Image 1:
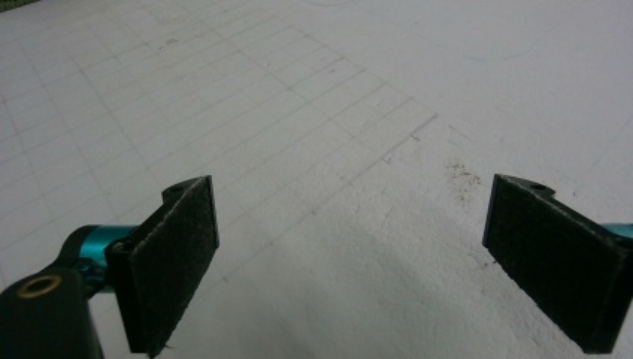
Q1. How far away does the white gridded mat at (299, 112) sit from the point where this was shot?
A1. 19.3 cm

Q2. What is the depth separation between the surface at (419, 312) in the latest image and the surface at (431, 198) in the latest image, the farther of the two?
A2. 3.1 cm

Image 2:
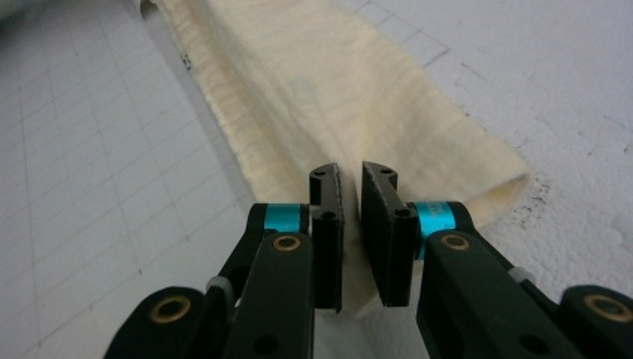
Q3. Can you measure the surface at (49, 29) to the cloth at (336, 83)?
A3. 28.4 cm

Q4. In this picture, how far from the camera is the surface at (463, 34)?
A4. 15.0 cm

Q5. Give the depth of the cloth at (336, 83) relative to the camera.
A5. 13.2 cm

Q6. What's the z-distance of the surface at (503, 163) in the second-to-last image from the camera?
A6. 16.5 cm

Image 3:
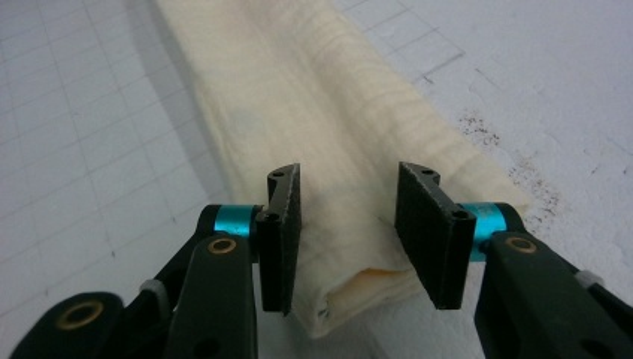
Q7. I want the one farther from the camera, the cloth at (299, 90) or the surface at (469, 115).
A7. The cloth at (299, 90)

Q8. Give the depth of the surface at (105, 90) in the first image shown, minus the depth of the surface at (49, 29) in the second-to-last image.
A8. -5.8 cm

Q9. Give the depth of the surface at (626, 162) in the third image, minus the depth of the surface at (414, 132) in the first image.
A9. -6.4 cm

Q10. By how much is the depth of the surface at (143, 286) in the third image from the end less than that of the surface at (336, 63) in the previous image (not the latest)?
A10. 7.7 cm

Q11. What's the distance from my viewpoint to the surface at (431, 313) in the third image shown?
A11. 9.9 cm

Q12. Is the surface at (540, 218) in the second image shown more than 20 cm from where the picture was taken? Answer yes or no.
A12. No

